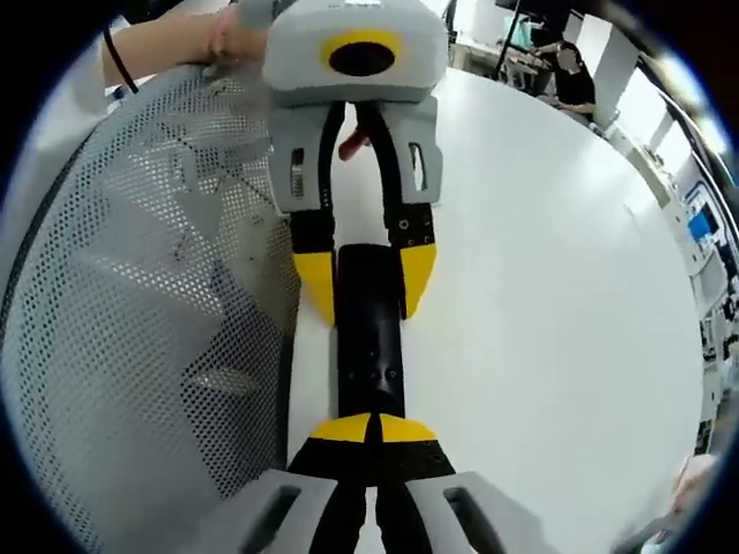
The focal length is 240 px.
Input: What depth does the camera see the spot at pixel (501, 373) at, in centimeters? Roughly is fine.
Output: approximately 15 centimeters
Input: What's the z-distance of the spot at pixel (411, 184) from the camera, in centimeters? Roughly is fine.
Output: approximately 11 centimeters
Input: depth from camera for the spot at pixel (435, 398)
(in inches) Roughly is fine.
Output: approximately 6 inches
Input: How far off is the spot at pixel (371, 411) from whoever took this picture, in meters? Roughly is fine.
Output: approximately 0.12 meters
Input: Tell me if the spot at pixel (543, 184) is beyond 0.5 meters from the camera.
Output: no
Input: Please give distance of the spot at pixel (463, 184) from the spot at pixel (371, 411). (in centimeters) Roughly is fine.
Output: approximately 22 centimeters
